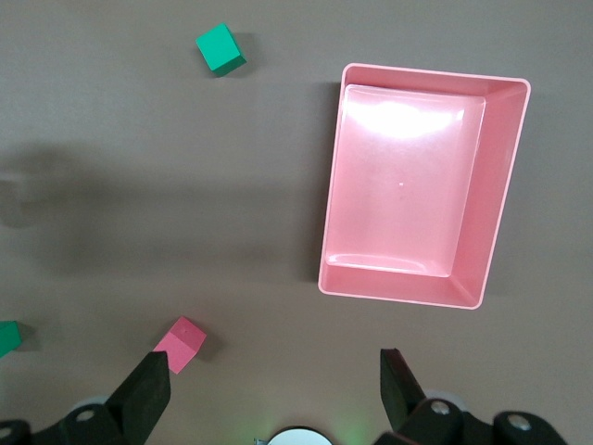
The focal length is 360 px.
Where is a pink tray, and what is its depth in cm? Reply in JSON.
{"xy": [427, 139], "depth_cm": 56.9}
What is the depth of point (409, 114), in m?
0.56
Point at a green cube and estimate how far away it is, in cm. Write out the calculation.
Pixel: (220, 51)
Endpoints: (205, 58), (235, 42)
Size in pixels = sqrt((235 - 205)**2 + (58 - 42)**2) = 34 px
True size ~ 4.9 cm
Distance = focal length * true size / size in pixels = 360 * 4.9 / 34 = 51.9 cm
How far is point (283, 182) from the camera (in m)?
0.60
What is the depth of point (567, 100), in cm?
54.2
